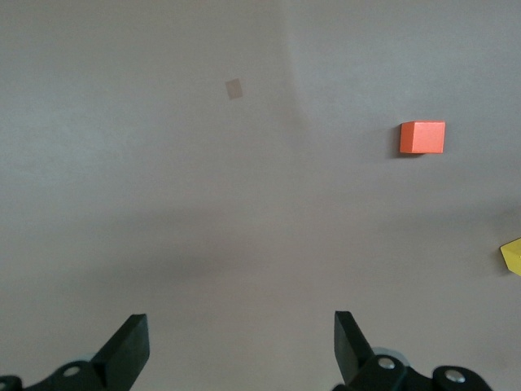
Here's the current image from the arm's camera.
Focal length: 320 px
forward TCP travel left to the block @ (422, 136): 33 cm
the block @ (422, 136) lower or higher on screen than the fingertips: higher
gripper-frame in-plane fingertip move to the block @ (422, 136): right by 26 cm and up by 13 cm
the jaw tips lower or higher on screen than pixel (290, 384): higher
